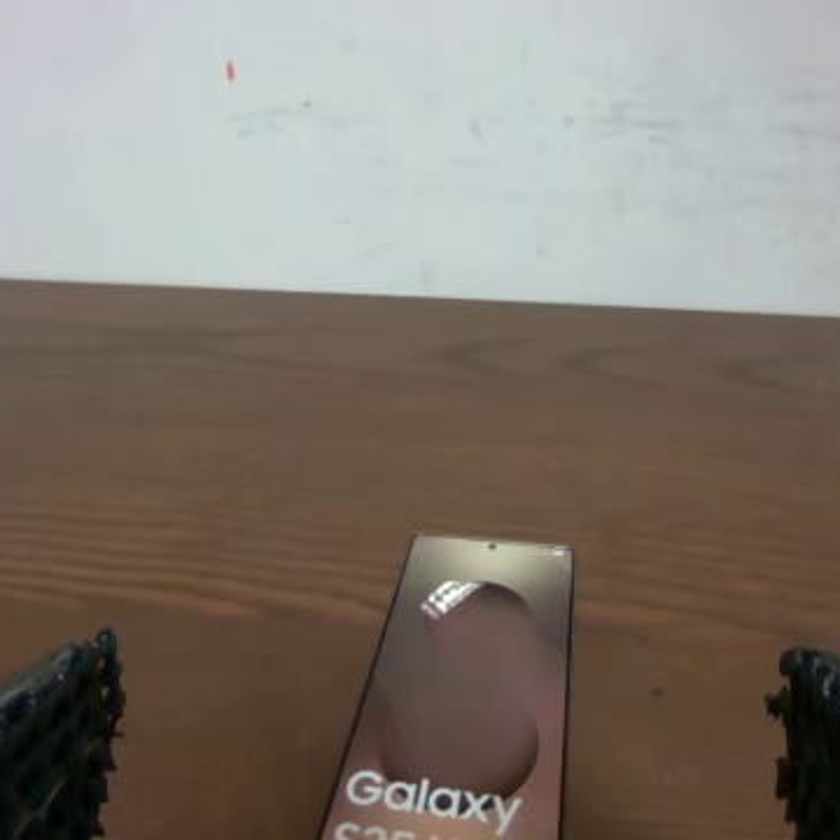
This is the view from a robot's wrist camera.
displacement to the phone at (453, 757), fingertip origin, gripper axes 5 mm left / 146 mm down / 112 mm forward
